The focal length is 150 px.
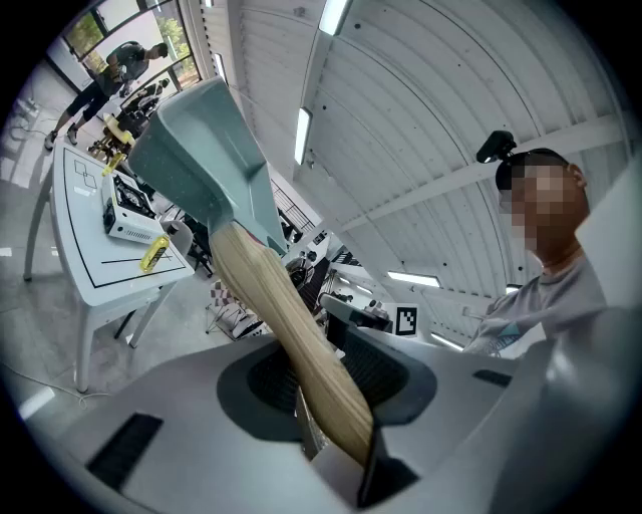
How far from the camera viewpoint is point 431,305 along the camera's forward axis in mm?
3372

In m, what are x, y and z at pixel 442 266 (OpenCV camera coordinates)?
(2.066, 0.165, 2.213)

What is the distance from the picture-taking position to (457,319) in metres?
2.799

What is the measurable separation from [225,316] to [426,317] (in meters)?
5.247

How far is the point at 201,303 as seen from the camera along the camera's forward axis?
1606 mm

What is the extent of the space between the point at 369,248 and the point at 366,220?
1.174 metres

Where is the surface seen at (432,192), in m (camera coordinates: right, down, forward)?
(1.185, -0.699, 1.353)

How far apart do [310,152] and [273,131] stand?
4.301ft

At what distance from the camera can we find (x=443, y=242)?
188.0 cm

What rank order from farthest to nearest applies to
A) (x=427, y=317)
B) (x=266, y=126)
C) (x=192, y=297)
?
(x=427, y=317), (x=266, y=126), (x=192, y=297)

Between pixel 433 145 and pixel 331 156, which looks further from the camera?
pixel 331 156

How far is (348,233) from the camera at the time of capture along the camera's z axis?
4.254 m

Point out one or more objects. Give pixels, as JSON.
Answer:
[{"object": "handle", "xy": [292, 332]}, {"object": "pan", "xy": [200, 150]}, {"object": "stove", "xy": [130, 206]}]

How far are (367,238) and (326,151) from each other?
2.157 meters

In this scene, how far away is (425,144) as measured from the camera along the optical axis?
1149mm

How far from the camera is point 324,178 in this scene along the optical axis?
3028 millimetres

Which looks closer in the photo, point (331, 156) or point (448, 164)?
point (448, 164)

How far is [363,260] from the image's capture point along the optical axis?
443.2cm
